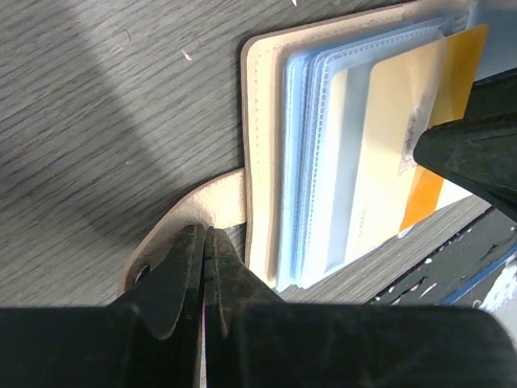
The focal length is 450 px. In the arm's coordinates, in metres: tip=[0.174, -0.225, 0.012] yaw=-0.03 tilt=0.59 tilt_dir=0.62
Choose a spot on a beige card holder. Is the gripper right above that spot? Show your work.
Beige card holder: pixel (235, 199)
Where the gripper would land: (196, 230)
Offset right in the picture ≈ 0.014 m
Offset up in the picture ≈ 0.009 m
Picture right, in the arm's axes = (cos(yaw), sin(yaw)) = (cos(-0.03), sin(-0.03)) = (1.000, -0.030)
Picture up, in the arm's axes = (-sin(yaw), cos(yaw)) = (0.030, 1.000)
Move = offset right × picture right + offset up × picture up = 0.014 × (1.000, -0.030) + 0.009 × (0.030, 1.000) = (0.014, 0.009) m
Goal = tip + move = (0.174, -0.225) + (0.014, 0.009) = (0.188, -0.216) m
Distance to move = √(0.014² + 0.009²) = 0.017 m
Lined up (within 0.02 m)? 0.017 < 0.02, so yes
